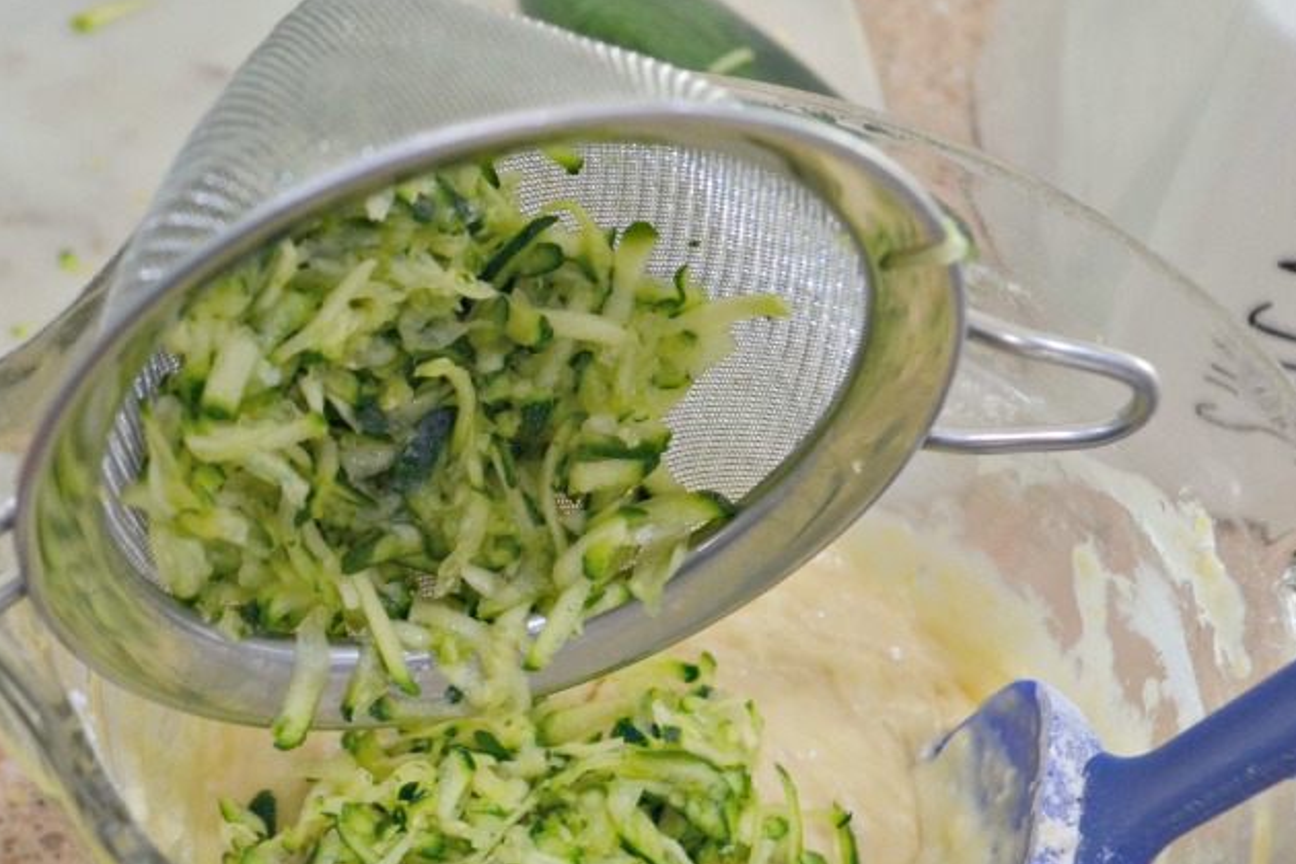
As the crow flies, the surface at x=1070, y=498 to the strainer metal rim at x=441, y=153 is 0.21 meters.
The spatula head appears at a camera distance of 0.48 meters.
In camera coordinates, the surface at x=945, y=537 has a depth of 0.55 meters.
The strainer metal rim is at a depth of 0.37 meters.
